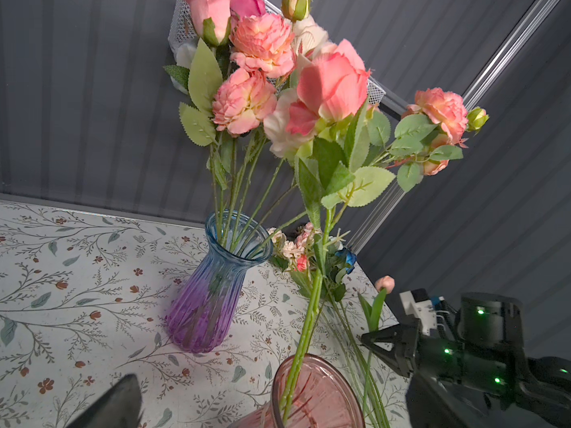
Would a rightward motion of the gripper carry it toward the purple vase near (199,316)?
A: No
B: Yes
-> A
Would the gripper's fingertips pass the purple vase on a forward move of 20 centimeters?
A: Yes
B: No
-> B
